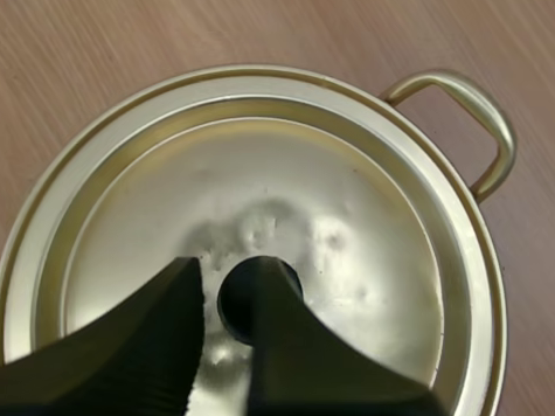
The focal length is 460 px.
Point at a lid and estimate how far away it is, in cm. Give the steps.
Location: (227, 165)
Edge pixels: (4, 254), (493, 254)
Apparent size = 493 − 4 = 489 px
Real size ≈ 16.7 cm
Distance = focal length × real size / apparent size = 460 × 16.7 / 489 = 15.7 cm
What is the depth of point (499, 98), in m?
0.265
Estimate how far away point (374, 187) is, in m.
0.171
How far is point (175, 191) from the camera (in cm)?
16.3
